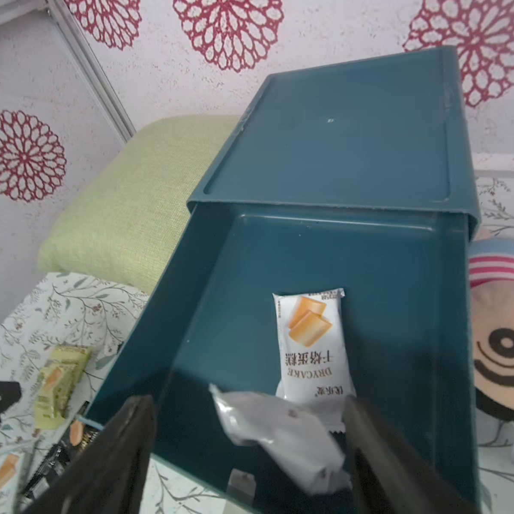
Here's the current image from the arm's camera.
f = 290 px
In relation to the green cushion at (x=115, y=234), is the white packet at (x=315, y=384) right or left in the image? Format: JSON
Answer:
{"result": "right"}
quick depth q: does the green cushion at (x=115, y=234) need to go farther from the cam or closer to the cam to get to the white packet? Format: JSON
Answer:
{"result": "closer"}
